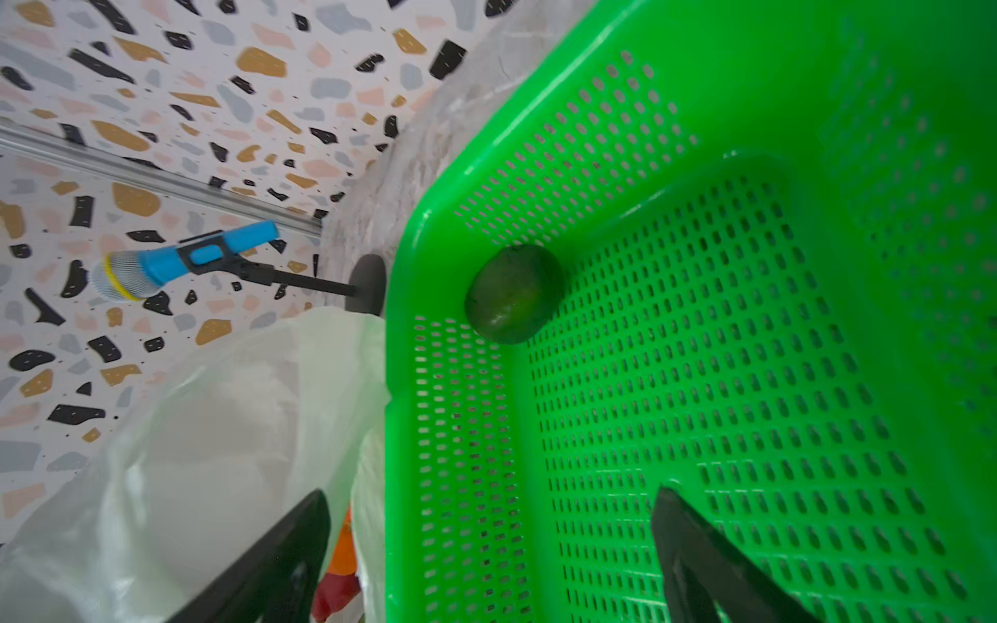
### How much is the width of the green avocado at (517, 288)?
7.0cm.

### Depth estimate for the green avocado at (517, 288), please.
22.5cm.

